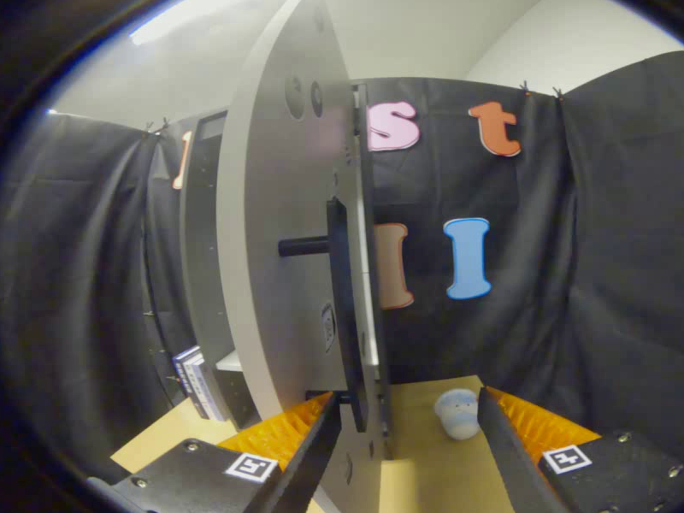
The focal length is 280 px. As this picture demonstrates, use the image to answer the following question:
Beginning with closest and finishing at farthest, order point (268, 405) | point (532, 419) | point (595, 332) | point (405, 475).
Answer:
1. point (532, 419)
2. point (268, 405)
3. point (405, 475)
4. point (595, 332)

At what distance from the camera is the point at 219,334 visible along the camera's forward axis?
572mm

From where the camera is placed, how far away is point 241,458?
6.9 cm

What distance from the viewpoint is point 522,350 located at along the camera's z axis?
873 millimetres

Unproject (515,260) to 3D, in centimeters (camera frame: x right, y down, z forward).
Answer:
(60.5, 0.2, 85.0)

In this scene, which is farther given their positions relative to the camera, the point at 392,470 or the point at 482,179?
the point at 482,179

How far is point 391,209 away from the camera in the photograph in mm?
871

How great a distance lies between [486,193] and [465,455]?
35.93 inches

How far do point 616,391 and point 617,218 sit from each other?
70.5cm

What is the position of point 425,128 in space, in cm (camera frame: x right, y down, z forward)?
(25.5, -51.5, 84.5)

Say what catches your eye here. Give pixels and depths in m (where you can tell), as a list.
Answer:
- cabinet door (273, 250)
- desk (435, 481): 0.383 m

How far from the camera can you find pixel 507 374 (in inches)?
34.99

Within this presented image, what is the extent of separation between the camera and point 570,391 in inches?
28.17

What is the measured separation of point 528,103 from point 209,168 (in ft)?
3.796

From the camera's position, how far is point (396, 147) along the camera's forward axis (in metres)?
0.858

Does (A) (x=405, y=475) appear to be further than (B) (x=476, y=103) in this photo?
No

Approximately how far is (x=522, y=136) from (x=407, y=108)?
452 millimetres

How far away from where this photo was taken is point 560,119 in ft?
2.555
